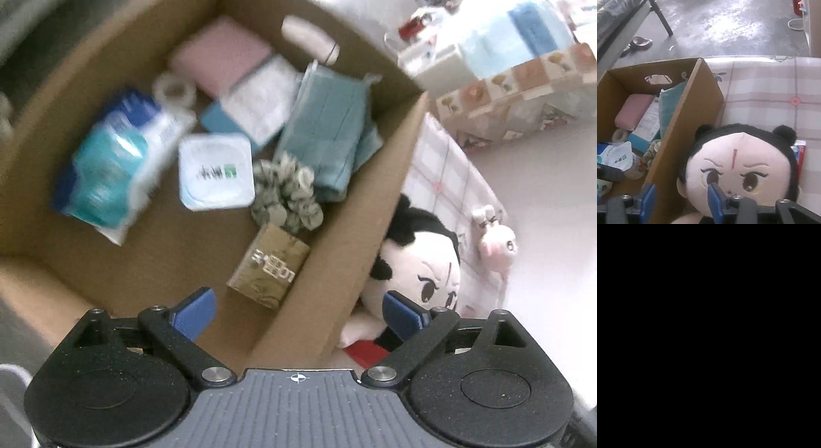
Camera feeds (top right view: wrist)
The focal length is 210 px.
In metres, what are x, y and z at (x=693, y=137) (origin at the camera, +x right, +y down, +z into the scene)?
(-0.026, 0.042, 0.343)

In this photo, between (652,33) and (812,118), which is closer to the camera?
(812,118)

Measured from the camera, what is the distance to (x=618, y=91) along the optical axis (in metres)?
0.522

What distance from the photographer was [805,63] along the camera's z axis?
1.363 feet

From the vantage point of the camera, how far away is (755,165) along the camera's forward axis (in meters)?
0.232

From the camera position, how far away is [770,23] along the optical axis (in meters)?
1.242

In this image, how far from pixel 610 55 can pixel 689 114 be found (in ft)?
2.957

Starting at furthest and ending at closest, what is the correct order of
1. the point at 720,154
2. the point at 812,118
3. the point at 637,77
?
the point at 637,77 > the point at 812,118 > the point at 720,154

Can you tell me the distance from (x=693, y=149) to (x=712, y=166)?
0.165 feet

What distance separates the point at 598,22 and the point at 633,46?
29.89 inches

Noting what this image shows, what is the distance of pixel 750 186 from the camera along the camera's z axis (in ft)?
0.726

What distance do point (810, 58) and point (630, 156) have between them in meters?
0.426

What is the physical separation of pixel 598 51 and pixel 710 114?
0.821 meters

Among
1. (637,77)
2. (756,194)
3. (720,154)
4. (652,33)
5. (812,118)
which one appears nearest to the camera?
(756,194)

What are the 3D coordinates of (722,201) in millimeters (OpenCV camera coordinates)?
(7, 43, 95)

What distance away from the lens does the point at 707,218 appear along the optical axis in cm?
23.5

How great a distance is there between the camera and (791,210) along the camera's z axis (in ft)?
0.264

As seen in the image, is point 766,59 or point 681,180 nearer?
point 681,180

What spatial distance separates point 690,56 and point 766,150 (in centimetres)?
112.7

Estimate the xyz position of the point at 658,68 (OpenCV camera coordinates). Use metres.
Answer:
(-0.104, -0.093, 0.432)

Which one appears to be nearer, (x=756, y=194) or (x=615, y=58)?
(x=756, y=194)

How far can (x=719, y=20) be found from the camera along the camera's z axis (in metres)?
1.440

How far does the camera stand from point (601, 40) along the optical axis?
865 mm
